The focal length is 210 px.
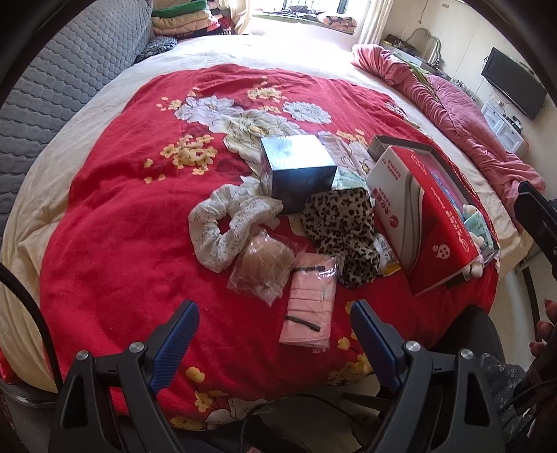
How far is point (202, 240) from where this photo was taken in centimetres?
21.3

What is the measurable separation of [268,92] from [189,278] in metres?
0.463

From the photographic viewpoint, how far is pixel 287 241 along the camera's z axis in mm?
225

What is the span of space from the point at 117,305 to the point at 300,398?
598 millimetres

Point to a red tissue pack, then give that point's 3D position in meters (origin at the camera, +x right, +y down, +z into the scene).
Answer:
(423, 222), at (0.167, -0.024, 0.202)

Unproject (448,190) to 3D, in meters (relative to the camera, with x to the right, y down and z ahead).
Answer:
(0.391, -0.121, 0.357)

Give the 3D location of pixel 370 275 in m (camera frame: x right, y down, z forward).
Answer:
(0.094, 0.032, 0.198)

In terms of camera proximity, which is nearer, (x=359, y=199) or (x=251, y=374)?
(x=251, y=374)

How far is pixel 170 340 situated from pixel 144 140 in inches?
13.89

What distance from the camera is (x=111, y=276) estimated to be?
176 millimetres

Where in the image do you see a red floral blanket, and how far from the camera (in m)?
(115, 216), 0.205 m

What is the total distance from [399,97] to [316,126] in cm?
71.3

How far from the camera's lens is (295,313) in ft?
0.607

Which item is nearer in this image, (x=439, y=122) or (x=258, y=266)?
(x=258, y=266)

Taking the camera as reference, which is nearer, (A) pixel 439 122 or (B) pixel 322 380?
(B) pixel 322 380

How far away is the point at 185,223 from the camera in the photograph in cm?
22.8

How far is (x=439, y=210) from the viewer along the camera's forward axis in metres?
0.186

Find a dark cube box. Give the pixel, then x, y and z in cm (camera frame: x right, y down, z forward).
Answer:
[299, 174], at (2.5, -7.4, 21.9)

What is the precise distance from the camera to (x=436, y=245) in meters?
0.188

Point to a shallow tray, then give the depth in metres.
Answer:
[400,143], 0.368 metres

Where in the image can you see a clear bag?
(263,267)

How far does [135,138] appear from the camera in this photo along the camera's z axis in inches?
11.12

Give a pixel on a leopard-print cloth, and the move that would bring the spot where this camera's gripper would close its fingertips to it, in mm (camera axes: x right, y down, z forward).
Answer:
(342, 226), offset (70, -53, 88)
